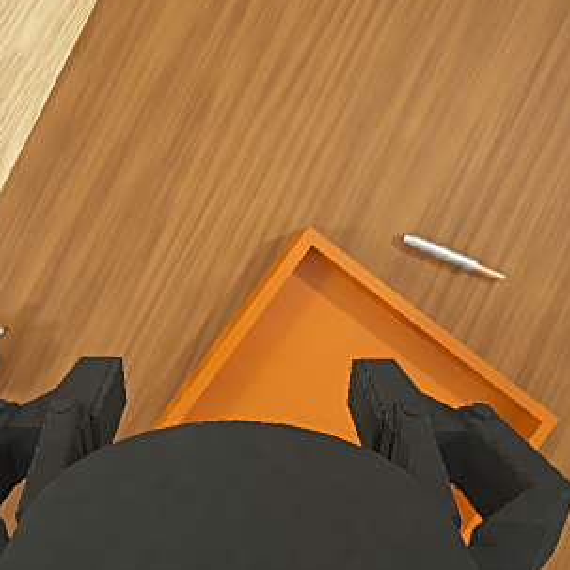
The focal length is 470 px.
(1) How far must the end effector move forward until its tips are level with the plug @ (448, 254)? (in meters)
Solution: roughly 0.115 m
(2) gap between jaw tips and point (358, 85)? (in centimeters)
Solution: roughly 17.8 cm
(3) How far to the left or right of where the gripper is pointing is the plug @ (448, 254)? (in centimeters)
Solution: 10.7 cm to the right
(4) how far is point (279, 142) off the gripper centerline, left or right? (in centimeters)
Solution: 2.1 cm to the right
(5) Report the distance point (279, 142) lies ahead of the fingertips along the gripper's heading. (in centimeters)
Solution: roughly 13.4 cm
